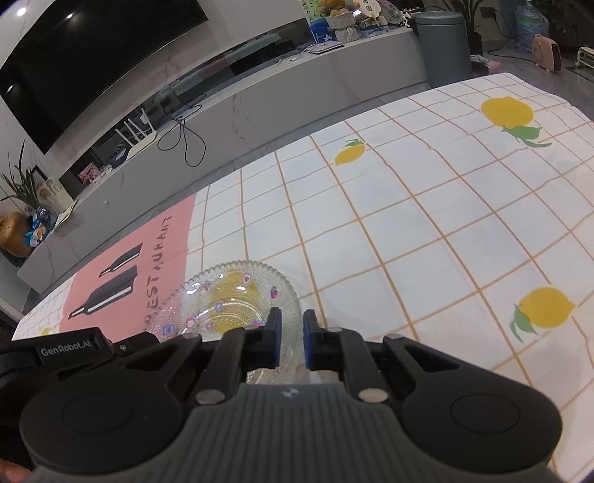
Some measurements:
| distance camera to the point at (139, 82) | 42.0 inches. |
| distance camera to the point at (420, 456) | 1.4 inches. |
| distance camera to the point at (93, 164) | 51.4 inches. |
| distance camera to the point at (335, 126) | 12.4 inches. |
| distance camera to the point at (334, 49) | 38.9 inches. |
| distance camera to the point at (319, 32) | 41.8 inches. |
